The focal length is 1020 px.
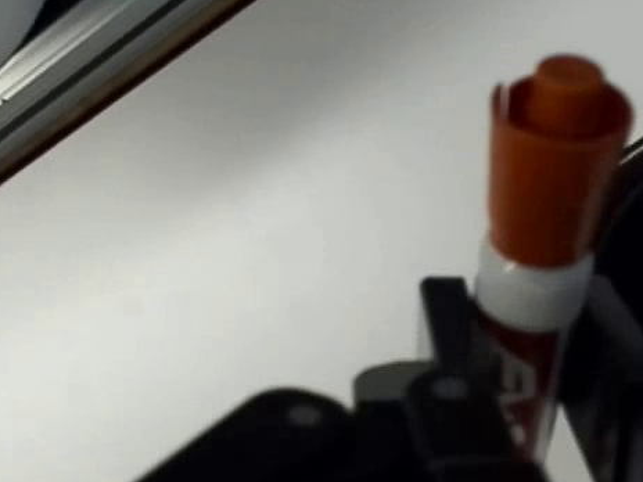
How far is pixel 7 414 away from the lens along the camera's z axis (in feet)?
1.419

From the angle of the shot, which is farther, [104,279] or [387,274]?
[104,279]

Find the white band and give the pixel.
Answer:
(535, 294)

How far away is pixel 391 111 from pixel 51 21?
12.9cm

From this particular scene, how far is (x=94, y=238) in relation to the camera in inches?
16.24

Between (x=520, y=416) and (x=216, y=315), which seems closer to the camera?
(x=520, y=416)

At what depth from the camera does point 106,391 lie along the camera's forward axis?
0.415 metres

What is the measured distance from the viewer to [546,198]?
137 mm

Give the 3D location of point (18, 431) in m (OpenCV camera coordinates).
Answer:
(-0.128, 0.080, 0.431)

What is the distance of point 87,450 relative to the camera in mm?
419

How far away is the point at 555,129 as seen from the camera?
13.2 centimetres

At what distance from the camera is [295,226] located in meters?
0.382

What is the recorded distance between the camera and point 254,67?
38.4 centimetres

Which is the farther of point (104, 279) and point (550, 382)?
point (104, 279)

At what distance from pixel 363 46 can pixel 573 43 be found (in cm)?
7.5

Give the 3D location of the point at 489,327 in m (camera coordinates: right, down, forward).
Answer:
(0.025, 0.013, 0.152)

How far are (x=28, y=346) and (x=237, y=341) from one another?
9.7 centimetres

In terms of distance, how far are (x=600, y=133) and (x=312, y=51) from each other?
0.255 metres
